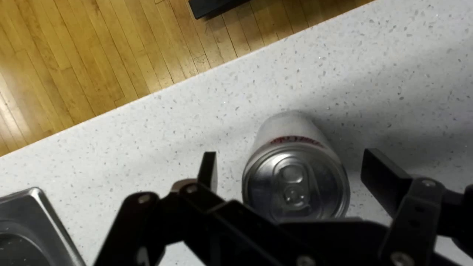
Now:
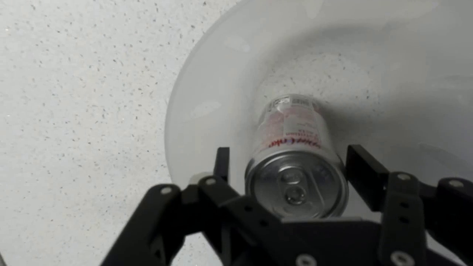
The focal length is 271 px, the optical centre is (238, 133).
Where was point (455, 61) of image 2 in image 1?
out of view
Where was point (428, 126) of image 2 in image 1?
out of view
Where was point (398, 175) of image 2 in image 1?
on the gripper
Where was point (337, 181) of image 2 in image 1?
moved
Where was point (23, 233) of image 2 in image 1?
out of view
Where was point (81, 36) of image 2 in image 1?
out of view
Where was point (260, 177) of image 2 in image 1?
moved
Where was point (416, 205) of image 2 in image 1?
on the gripper
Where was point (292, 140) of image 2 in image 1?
moved
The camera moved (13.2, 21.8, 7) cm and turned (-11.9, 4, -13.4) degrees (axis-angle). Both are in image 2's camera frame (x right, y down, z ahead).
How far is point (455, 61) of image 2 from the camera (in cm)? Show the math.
In image 1: out of view, so can't triangulate
Estimated depth ≈ 19.8 cm
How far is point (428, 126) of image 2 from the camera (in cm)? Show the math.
In image 1: out of view, so can't triangulate
Estimated depth ≈ 22.2 cm
